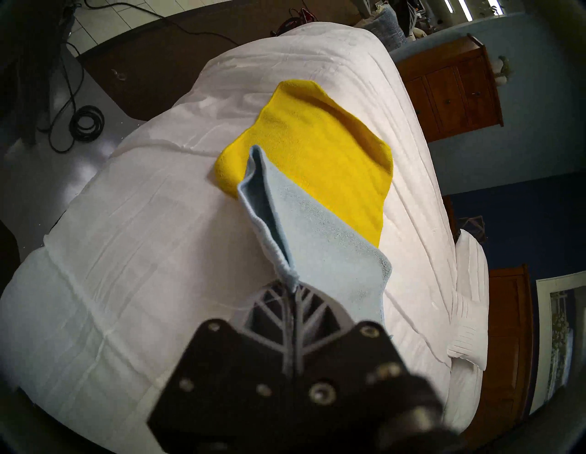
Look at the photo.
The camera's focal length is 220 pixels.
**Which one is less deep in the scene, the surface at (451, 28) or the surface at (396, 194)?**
the surface at (396, 194)

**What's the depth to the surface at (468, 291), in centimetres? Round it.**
112 cm

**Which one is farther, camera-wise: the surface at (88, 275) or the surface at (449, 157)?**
the surface at (449, 157)

